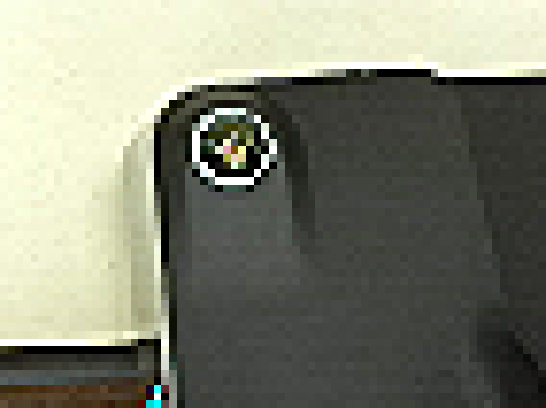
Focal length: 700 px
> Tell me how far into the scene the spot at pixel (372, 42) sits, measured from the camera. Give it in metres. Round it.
0.81 m
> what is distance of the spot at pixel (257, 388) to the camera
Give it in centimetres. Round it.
43 cm
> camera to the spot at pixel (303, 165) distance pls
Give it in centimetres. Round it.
48 cm
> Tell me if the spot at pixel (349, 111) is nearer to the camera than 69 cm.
yes
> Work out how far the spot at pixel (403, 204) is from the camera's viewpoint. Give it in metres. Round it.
0.48 m
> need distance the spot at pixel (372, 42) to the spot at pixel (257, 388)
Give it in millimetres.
495 mm
